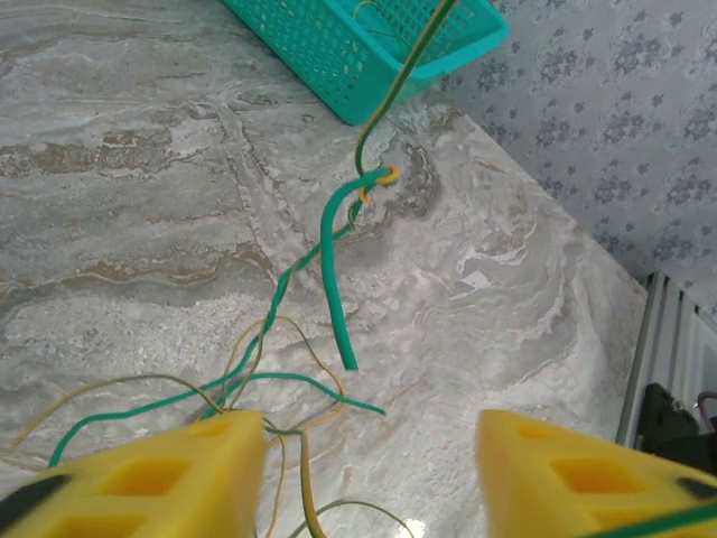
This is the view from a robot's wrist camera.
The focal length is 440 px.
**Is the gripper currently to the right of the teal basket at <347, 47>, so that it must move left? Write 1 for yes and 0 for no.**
1

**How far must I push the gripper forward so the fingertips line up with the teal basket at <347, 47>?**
14.3 inches

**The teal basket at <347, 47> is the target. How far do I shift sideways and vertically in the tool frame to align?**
0.8 inches to the left and 3.2 inches up

